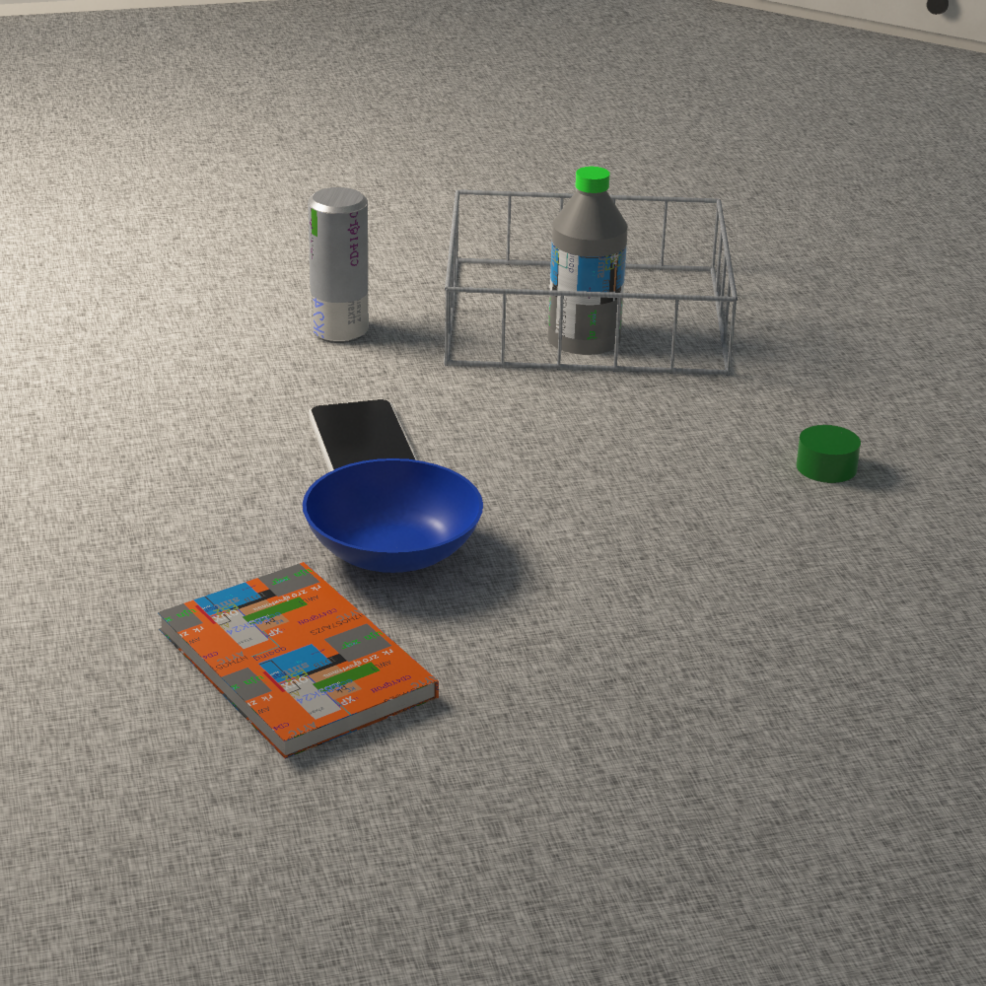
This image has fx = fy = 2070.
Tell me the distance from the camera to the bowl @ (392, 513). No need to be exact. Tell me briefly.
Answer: I'd estimate 5 feet.
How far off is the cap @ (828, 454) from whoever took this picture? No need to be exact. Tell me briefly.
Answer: Depth: 6 feet.
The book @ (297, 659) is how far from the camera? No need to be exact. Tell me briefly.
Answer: Roughly 5 feet from the viewpoint.
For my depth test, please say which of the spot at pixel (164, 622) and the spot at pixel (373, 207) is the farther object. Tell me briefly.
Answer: The spot at pixel (373, 207), I'd say.
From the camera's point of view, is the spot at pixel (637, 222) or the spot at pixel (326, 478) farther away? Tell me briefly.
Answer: The spot at pixel (637, 222).
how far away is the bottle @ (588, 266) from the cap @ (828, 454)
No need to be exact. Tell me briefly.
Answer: 1 foot
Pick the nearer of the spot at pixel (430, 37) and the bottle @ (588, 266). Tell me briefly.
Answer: Closer: the bottle @ (588, 266)
